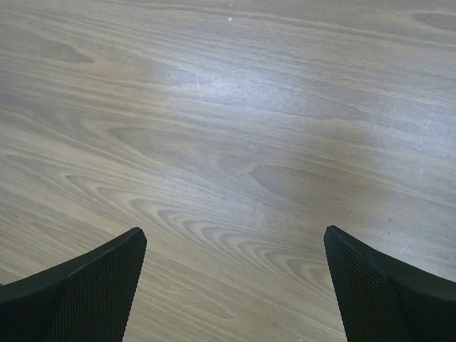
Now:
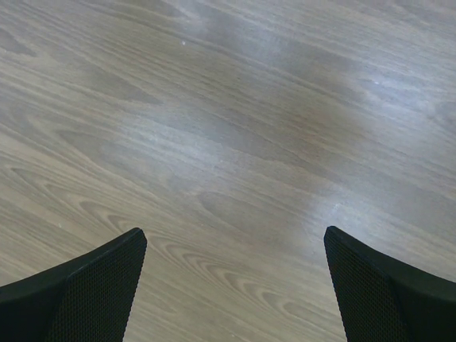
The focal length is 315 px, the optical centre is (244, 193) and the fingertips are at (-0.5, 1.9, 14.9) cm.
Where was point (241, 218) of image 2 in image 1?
[300, 190]
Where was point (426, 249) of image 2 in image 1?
out of view
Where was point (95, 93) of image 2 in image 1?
[146, 85]
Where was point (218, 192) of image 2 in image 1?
[273, 165]
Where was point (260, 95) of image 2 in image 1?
[310, 54]
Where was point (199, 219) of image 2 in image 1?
[254, 199]
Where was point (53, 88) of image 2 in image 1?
[107, 89]
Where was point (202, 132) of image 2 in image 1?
[252, 103]
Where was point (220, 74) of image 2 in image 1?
[267, 41]
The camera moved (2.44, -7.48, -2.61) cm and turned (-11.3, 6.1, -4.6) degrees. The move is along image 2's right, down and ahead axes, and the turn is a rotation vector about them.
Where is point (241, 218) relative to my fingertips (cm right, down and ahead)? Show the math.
Same point in image 1: (300, 190)
Lens distortion: small
With the camera's turn undone = (300, 190) rotated by (11.3, -6.1, 4.6) degrees = (269, 131)
Shift in y = 131 - 218 = -87 px
Pixels from centre = 131 - 193 = -62 px
Depth = (focal length * move down - pixels from centre * move ahead) / shift = (315 * (-7.48) - (-62) * (-2.61)) / (-87) = (-2356.2 - 161.82) / (-87) = -2518.02 / (-87) = 28.9 cm
Right of the camera = (x - centre x) * depth / focal length = (241 - 244) * 28.9 / 315 = -0.3 cm
Down from the camera = (y - centre y) * depth / focal length = (218 - 193) * 28.9 / 315 = 2.3 cm
Offset = (right, down, depth) - fingertips = (-0.3, 2.3, 28.9) - (-0.5, 1.9, 14.9) = (0.2, 0.4, 14.0) cm
Is that point where the fingertips would close? no
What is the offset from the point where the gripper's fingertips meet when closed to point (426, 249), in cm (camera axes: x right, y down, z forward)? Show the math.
Same point in image 1: out of view, so can't triangulate
Depth ≈ 25.6 cm
Right of the camera = (x - centre x) * depth / focal length = (426 - 244) * 25.6 / 315 = 14.8 cm
Down from the camera = (y - centre y) * depth / focal length = (249 - 193) * 25.6 / 315 = 4.6 cm
Offset = (right, down, depth) - fingertips = (14.8, 4.6, 25.6) - (-0.5, 1.9, 14.9) = (15.3, 2.7, 10.7) cm
Is that point where the fingertips would close? no
